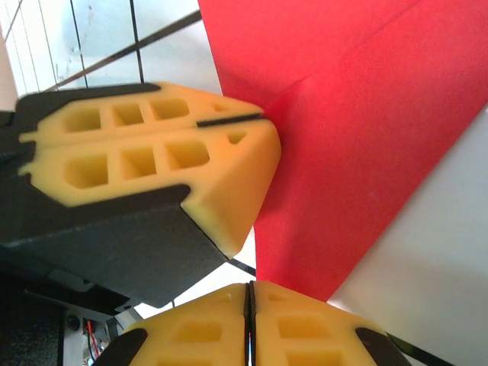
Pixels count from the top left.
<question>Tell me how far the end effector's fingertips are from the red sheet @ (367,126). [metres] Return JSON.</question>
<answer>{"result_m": 0.060}</answer>
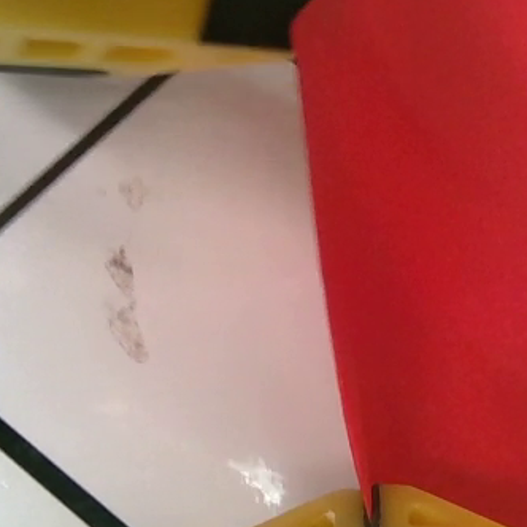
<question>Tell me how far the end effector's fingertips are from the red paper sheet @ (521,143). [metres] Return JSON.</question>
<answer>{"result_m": 0.086}</answer>
